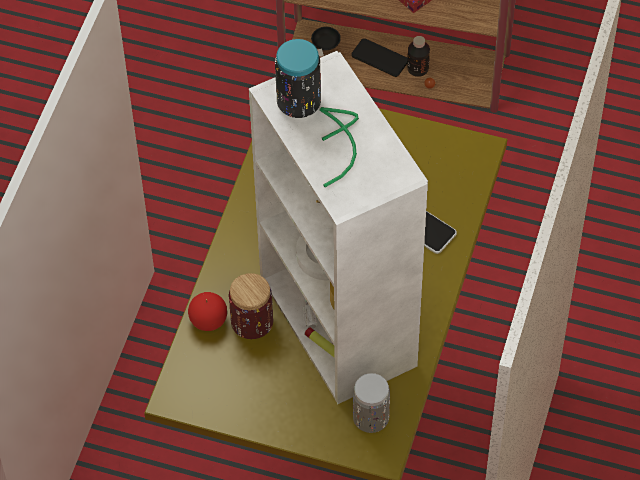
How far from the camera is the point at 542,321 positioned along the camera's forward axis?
162.96 inches

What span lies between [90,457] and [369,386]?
129.6 cm

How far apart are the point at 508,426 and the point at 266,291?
570 millimetres

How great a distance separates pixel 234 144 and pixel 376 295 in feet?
5.920

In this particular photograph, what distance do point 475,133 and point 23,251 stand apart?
96.7cm

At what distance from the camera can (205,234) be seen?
551.8 cm

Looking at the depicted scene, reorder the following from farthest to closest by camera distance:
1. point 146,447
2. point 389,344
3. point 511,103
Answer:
point 511,103, point 146,447, point 389,344

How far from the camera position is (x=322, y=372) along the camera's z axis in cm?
422.0

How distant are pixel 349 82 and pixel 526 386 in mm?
728

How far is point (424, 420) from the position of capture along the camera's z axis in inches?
205.64

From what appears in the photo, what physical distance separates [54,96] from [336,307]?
82.3 centimetres

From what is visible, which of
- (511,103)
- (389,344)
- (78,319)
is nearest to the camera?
(389,344)

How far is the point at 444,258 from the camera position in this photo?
437.2 centimetres

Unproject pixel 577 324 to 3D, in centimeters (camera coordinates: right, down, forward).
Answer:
(63.5, 20.8, 536.4)

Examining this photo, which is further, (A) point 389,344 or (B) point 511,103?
(B) point 511,103

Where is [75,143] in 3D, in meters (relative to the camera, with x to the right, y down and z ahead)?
(-0.508, -0.201, 4.523)

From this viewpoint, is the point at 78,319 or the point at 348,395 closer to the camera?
the point at 348,395

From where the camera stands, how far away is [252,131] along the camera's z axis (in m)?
3.921

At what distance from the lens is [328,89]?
3.819 m

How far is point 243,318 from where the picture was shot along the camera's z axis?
4.205 meters

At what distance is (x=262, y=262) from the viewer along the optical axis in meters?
4.285

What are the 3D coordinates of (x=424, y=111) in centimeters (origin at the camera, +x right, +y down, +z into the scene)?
(27.5, -33.8, 572.0)

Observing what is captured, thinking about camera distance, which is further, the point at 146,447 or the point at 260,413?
the point at 146,447
